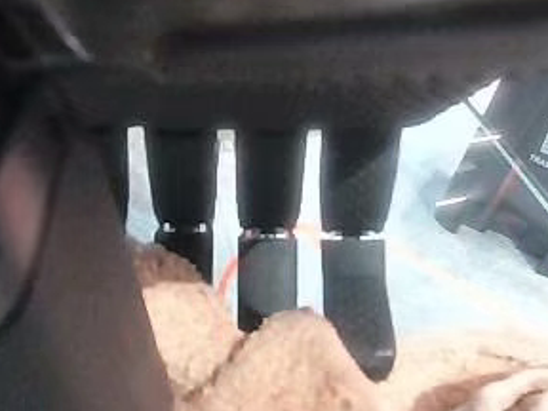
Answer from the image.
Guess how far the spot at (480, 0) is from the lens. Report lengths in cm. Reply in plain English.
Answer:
The depth is 5.5 cm.
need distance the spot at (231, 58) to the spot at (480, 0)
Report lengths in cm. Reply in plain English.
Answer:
Roughly 2.3 cm.
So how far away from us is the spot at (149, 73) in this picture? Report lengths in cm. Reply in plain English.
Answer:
6.1 cm.
